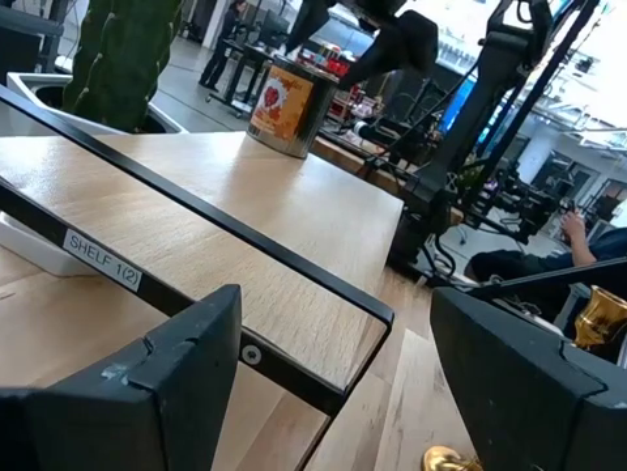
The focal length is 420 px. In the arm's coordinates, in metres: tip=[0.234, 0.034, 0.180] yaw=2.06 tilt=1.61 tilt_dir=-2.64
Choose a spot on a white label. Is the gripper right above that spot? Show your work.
White label: pixel (81, 247)
Going straight down, the gripper lands at: (277, 422)
Offset right in the picture ≈ -0.087 m
Offset up in the picture ≈ 0.061 m
Picture right, in the arm's axes = (cos(yaw), sin(yaw)) = (cos(2.06), sin(2.06)) = (-0.470, 0.883)
Picture up, in the arm's axes = (-sin(yaw), cos(yaw)) = (-0.883, -0.470)
Move = offset right × picture right + offset up × picture up = -0.087 × (-0.470, 0.883) + 0.061 × (-0.883, -0.470) = (-0.013, -0.105) m
New position = tip + move = (0.234, 0.034) + (-0.013, -0.105) = (0.221, -0.071) m
Distance to move = √((-0.013)² + (-0.105)²) = 0.106 m
Lined up (within 0.02 m)? 0.106 ≥ 0.02, so no
